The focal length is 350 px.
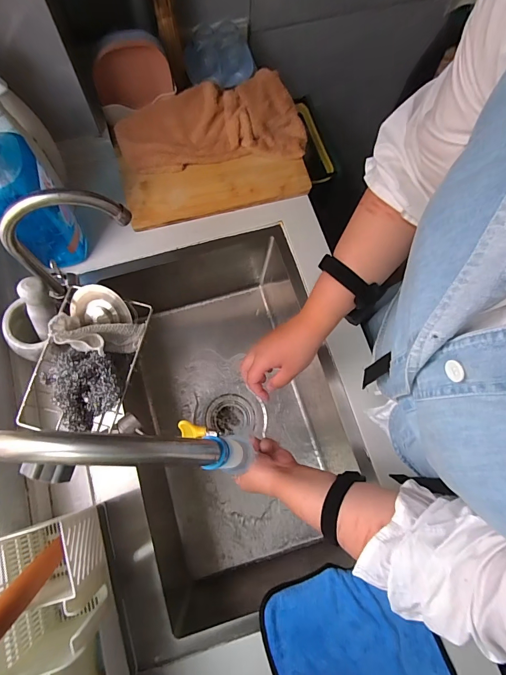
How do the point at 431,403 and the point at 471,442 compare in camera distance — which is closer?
the point at 471,442

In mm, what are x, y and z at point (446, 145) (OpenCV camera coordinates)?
(157, -155, 309)

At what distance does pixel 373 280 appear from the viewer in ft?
1.540

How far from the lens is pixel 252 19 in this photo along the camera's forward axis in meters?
0.872

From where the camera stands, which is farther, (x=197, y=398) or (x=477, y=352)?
(x=197, y=398)

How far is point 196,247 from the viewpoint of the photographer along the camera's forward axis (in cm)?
69.8

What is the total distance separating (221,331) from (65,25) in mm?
674

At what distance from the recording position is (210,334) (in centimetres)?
84.1

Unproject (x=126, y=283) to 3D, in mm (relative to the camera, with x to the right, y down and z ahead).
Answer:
(-254, -103, 690)

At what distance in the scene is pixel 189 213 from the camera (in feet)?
2.300

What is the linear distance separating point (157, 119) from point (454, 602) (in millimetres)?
870

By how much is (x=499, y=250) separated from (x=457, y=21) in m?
1.170

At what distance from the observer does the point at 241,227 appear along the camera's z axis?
73.1cm

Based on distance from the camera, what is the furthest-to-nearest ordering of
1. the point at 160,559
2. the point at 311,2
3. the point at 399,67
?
the point at 399,67, the point at 311,2, the point at 160,559

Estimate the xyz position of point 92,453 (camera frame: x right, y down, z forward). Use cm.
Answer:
(-10.9, 7.9, 22.6)

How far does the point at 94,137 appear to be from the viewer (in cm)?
71.6

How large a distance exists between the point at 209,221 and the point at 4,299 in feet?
1.412

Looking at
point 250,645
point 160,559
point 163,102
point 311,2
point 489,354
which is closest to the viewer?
point 489,354

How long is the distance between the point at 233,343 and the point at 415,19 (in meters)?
0.959

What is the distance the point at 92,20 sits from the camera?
71.8 centimetres

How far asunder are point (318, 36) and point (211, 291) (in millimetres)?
723

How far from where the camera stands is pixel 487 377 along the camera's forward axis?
21.7 cm

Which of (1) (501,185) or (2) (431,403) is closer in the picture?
(1) (501,185)
